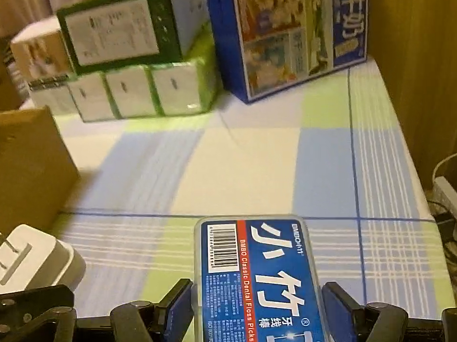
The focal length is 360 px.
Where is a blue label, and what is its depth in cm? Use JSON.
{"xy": [263, 326], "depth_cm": 12.2}
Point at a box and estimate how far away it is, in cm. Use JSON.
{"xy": [289, 22], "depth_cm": 51.9}
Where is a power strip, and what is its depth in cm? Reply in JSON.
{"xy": [443, 190], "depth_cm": 73.2}
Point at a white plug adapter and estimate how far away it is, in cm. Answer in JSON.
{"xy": [32, 259], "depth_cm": 17.6}
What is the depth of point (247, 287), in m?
0.13
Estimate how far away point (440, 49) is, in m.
0.66
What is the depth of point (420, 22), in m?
0.62
